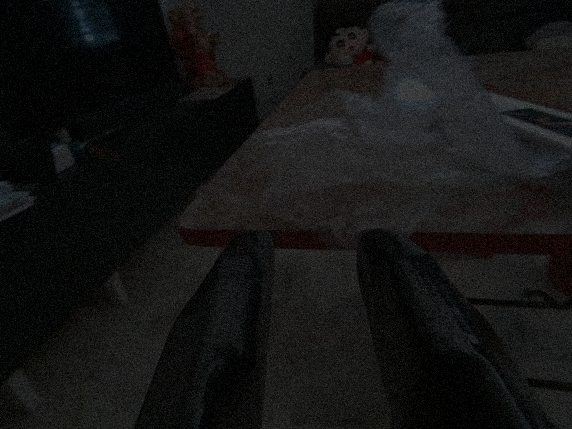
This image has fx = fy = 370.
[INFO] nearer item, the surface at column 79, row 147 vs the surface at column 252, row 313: the surface at column 252, row 313
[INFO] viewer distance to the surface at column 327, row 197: 30.8 cm
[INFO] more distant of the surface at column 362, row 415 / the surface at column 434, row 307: the surface at column 362, row 415
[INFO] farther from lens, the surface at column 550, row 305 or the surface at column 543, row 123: the surface at column 550, row 305
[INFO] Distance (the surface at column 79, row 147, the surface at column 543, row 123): 107.0 cm
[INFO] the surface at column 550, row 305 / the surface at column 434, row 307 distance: 118.2 cm
